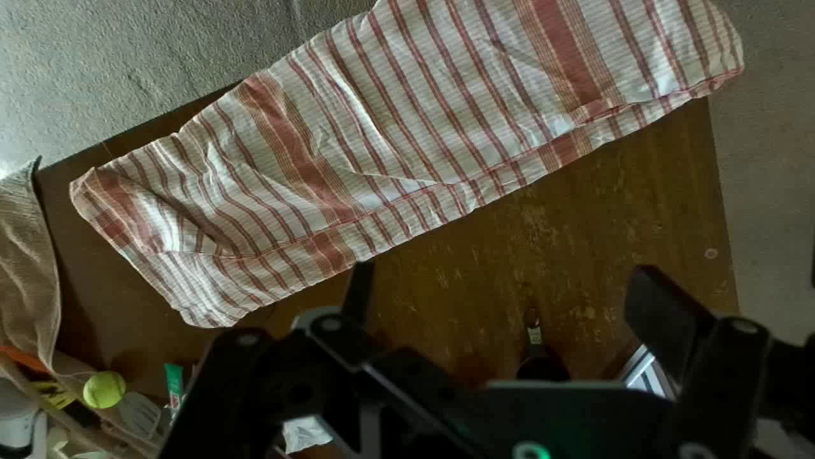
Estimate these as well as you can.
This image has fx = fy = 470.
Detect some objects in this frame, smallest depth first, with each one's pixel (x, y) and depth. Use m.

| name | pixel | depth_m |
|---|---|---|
| red striped cloth | [398, 121] | 0.582 |
| green tube | [174, 373] | 0.837 |
| yellow-green tennis ball | [104, 389] | 0.841 |

